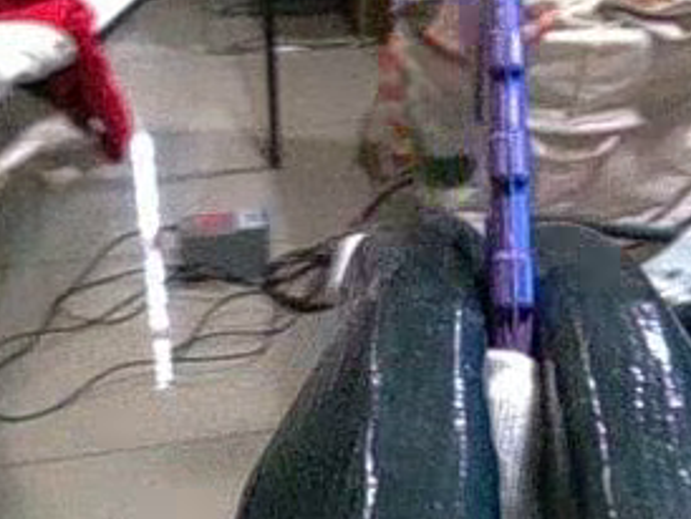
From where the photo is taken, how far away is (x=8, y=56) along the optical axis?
0.72 meters

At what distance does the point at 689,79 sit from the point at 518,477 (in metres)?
1.04

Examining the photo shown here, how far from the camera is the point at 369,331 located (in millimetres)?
75

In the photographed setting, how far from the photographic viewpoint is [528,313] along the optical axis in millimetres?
82

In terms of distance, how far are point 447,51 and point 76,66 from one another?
1.193 ft

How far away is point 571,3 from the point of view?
3.298 feet

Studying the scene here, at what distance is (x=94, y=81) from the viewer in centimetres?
82.7

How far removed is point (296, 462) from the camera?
0.07 m

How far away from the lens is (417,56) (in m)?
1.05

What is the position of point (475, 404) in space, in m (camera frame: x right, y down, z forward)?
(0.009, 0.010, 0.070)

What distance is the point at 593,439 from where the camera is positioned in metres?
0.07

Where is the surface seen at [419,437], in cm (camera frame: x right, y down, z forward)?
(0.5, 1.1, 6.5)

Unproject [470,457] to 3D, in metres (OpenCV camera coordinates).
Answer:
(0.008, 0.012, 0.065)

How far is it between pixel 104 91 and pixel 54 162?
2.77 inches

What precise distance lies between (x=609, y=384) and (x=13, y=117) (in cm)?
76.7

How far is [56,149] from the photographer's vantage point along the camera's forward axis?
81.7 centimetres
